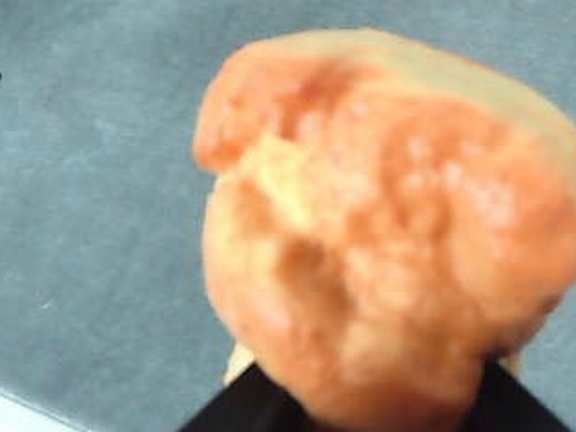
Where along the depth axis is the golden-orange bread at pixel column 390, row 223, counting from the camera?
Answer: Approx. 0.089 meters.
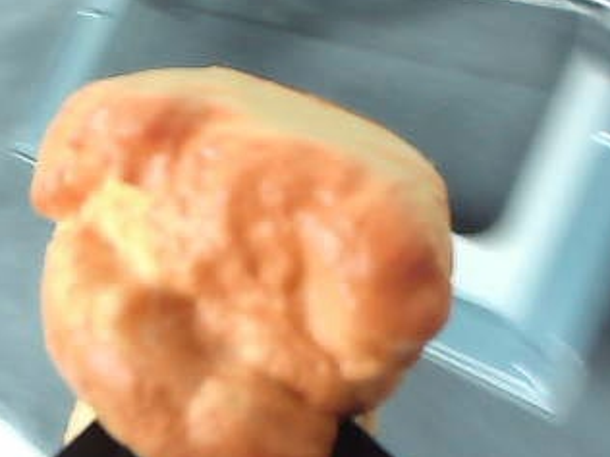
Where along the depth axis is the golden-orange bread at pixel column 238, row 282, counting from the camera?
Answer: Approx. 0.091 meters.
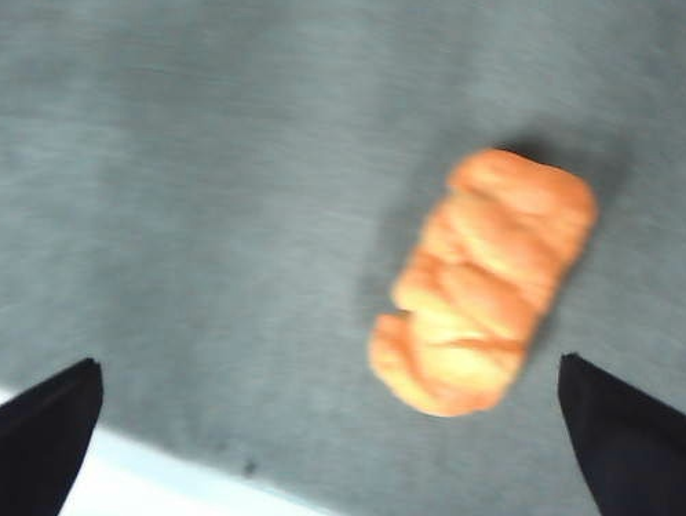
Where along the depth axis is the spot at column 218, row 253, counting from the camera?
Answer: Approx. 0.323 meters.
